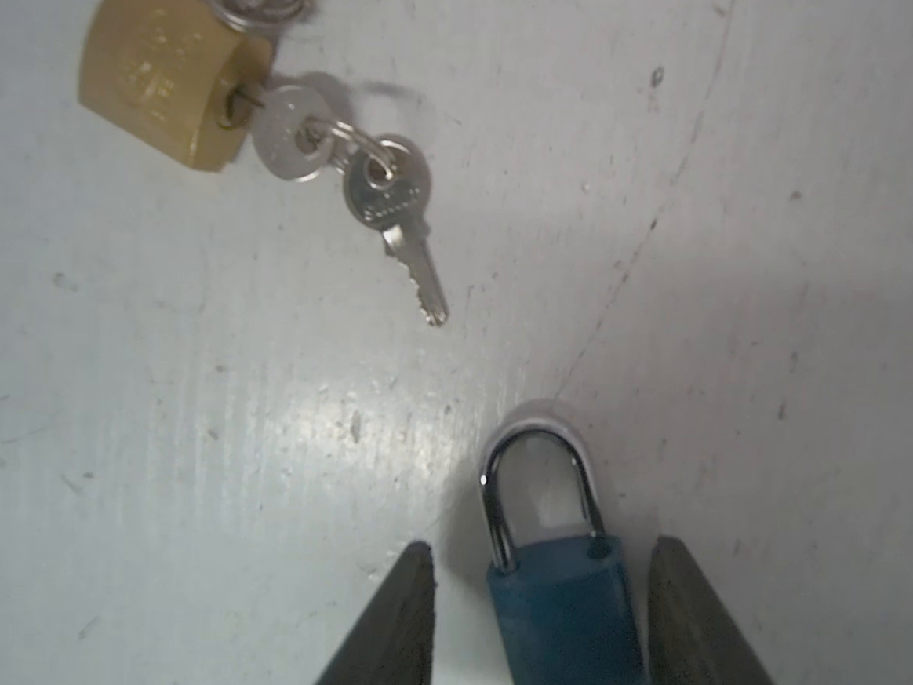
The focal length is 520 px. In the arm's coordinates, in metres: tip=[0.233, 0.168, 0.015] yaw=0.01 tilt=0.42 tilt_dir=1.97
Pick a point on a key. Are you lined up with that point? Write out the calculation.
Key: at (383, 195)
Going straight down, the gripper lands at: (529, 581)
Offset right in the image ≈ -0.025 m
Offset up in the image ≈ 0.065 m
Image right, in the arm's axes = (cos(yaw), sin(yaw)) = (cos(0.01), sin(0.01)) = (1.000, 0.010)
Image up, in the arm's axes = (-sin(yaw), cos(yaw)) = (-0.010, 1.000)
Move = offset right × image right + offset up × image up = -0.025 × (1.000, 0.010) + 0.065 × (-0.010, 1.000) = (-0.026, 0.065) m
Target = tip + move = (0.233, 0.168) + (-0.026, 0.065) = (0.207, 0.233) m
Distance to move = √((-0.026)² + 0.065²) = 0.070 m
Lined up (within 0.02 m)? 0.070 ≥ 0.02, so no
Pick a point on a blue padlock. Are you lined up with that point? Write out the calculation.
Blue padlock: at (561, 597)
Going straight down, the gripper lands at: (529, 581)
Offset right in the image ≈ 0.007 m
Offset up in the image ≈ 0.004 m
Image right, in the arm's axes = (cos(yaw), sin(yaw)) = (cos(0.01), sin(0.01)) = (1.000, 0.010)
Image up, in the arm's axes = (-sin(yaw), cos(yaw)) = (-0.010, 1.000)
Move = offset right × image right + offset up × image up = 0.007 × (1.000, 0.010) + 0.004 × (-0.010, 1.000) = (0.007, 0.004) m
Target = tip + move = (0.233, 0.168) + (0.007, 0.004) = (0.240, 0.172) m
Distance to move = √(0.007² + 0.004²) = 0.008 m
Lined up (within 0.02 m)? 0.008 < 0.02, so yes
